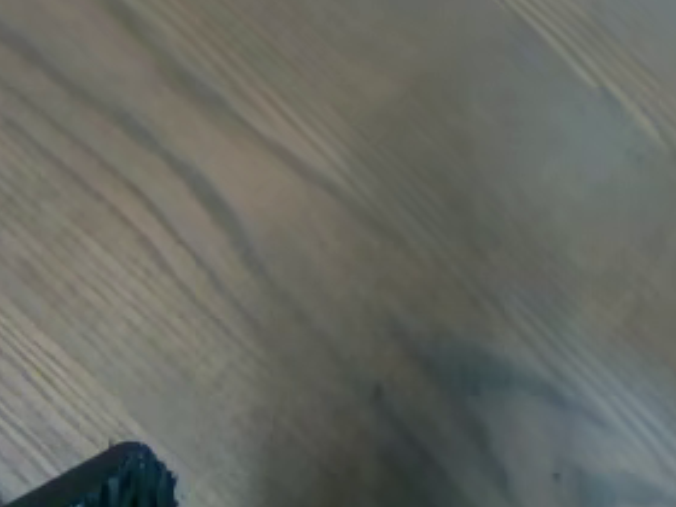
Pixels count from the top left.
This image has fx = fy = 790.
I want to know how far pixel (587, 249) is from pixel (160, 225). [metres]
0.224 metres

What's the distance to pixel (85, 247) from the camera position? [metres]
0.381 metres

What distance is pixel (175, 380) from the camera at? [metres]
0.362 metres

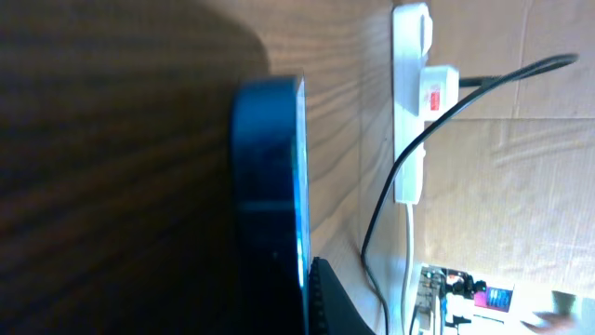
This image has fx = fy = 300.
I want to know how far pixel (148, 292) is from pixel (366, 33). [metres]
0.211 metres

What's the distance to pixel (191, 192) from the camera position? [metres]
0.080 metres

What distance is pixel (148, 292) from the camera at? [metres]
0.070 metres

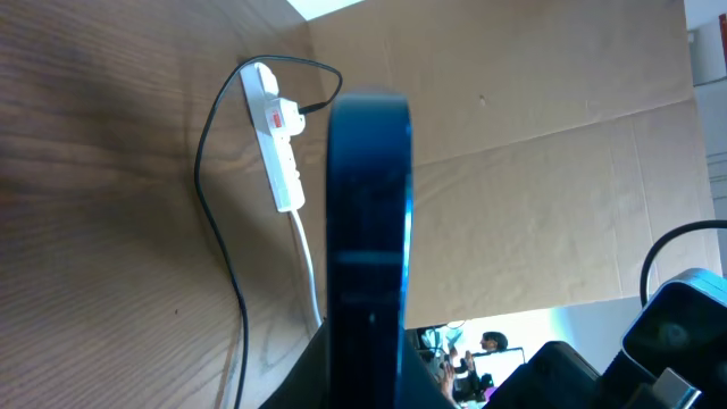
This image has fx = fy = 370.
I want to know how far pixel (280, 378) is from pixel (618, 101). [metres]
0.840 metres

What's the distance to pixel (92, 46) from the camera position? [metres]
0.271 metres

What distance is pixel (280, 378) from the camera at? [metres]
0.429 metres

